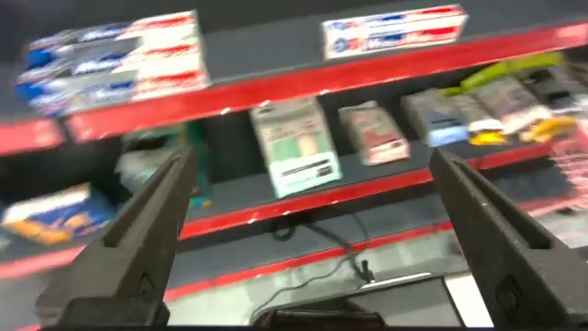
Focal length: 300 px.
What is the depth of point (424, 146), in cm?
86.7
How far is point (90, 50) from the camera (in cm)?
39.8
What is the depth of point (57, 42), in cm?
41.1
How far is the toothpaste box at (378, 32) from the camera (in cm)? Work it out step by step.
Physical span ≈ 20.5 cm
Edge pixels: (324, 40), (465, 21)
Span in pixels = sqrt((465 - 324)^2 + (40 - 21)^2) = 142 px
Distance = focal length * physical span / span in pixels = 300 * 20.5 / 142 = 43.3 cm
